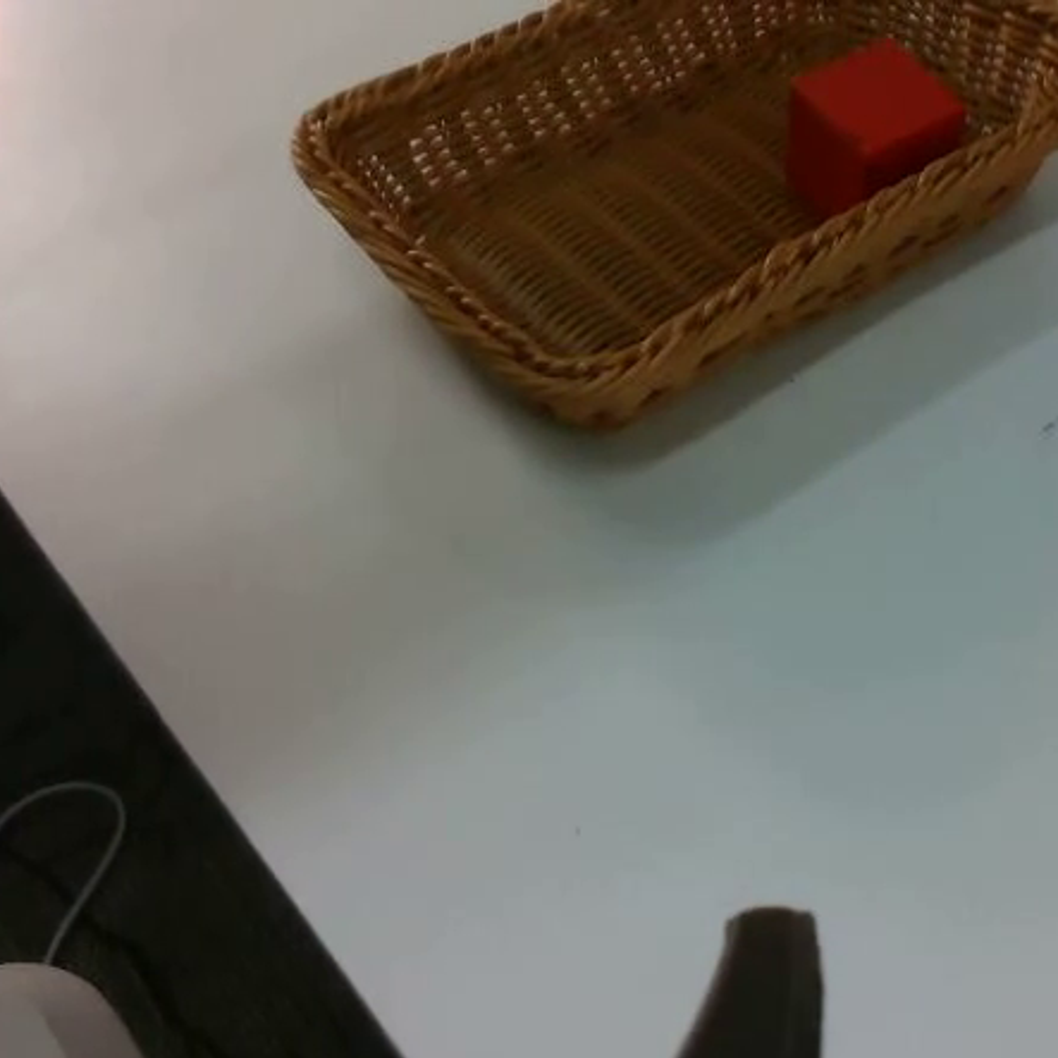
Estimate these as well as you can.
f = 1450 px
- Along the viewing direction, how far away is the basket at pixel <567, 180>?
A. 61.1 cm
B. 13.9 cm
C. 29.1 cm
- A. 61.1 cm
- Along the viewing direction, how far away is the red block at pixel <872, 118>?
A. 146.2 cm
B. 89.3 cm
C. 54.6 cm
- C. 54.6 cm
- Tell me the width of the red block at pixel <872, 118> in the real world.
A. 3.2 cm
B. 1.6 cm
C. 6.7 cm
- C. 6.7 cm
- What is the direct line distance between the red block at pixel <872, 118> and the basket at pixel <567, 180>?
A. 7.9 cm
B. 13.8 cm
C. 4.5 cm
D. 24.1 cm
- B. 13.8 cm
